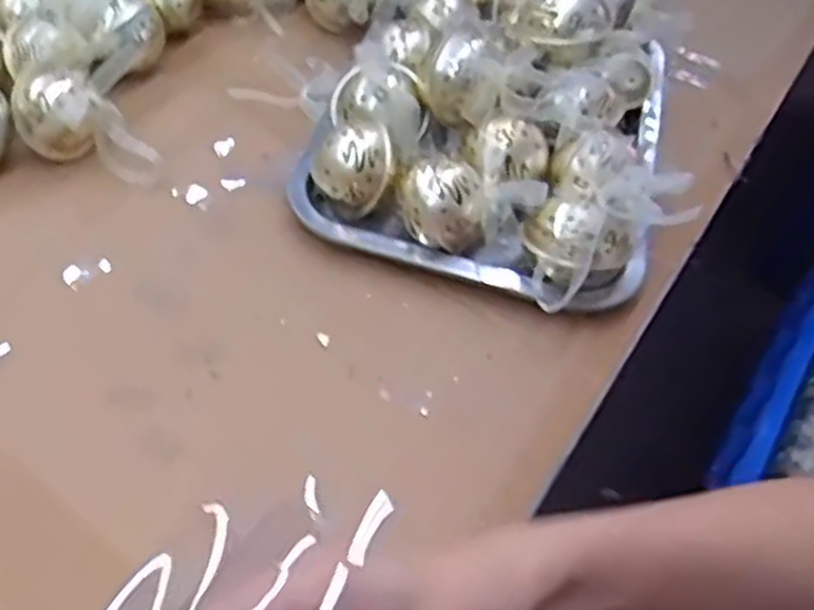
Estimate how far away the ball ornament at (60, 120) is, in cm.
51.4
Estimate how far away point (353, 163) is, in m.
0.472
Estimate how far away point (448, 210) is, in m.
0.455
